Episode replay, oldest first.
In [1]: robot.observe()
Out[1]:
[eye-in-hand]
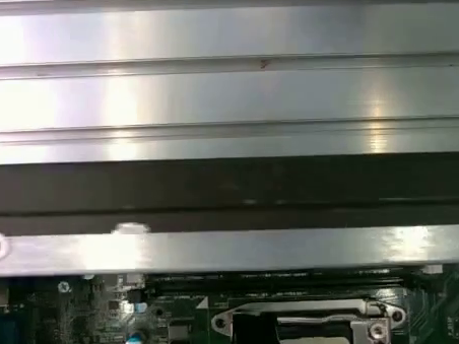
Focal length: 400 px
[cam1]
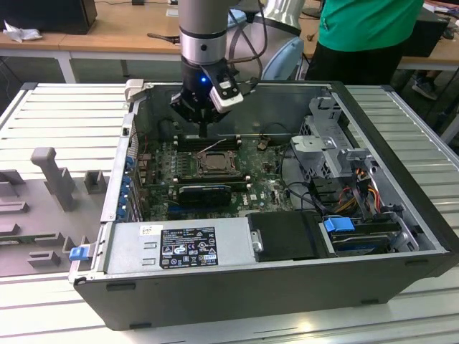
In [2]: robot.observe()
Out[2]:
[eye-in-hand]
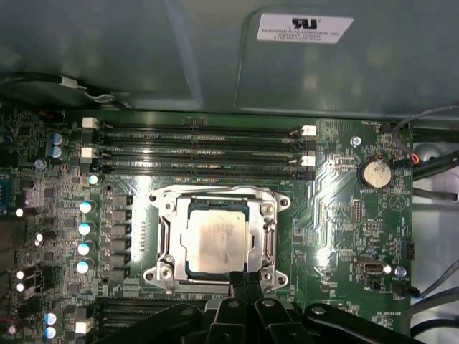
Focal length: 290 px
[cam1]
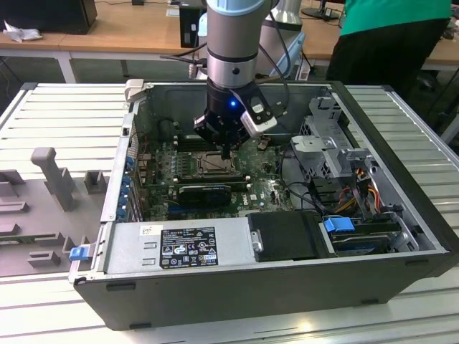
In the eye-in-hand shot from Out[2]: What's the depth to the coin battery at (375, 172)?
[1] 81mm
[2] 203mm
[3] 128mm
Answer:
[2] 203mm
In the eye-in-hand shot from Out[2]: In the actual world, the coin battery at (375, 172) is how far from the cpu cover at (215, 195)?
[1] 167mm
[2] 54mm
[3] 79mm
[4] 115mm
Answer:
[4] 115mm
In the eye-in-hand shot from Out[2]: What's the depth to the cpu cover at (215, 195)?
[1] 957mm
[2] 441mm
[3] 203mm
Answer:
[3] 203mm
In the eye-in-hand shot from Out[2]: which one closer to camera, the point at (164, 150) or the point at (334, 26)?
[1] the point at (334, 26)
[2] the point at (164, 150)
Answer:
[1] the point at (334, 26)
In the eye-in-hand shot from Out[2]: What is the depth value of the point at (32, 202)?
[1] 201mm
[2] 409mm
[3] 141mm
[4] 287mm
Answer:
[1] 201mm
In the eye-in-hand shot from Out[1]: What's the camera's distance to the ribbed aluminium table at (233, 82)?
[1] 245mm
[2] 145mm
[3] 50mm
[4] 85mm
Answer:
[1] 245mm
